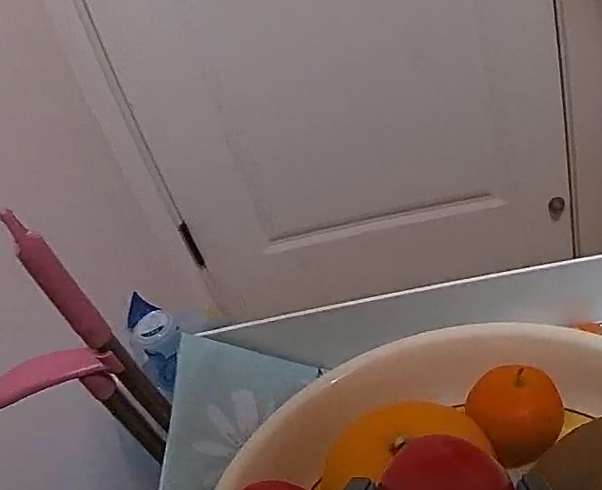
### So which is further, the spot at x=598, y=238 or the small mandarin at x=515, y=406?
the spot at x=598, y=238

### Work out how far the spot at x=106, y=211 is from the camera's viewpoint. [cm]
121.8 centimeters

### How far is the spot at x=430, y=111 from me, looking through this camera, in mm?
1195 millimeters

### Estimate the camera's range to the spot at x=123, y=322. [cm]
120.7 centimeters

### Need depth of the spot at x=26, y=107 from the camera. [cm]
101.2 centimeters

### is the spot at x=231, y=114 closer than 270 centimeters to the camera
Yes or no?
yes

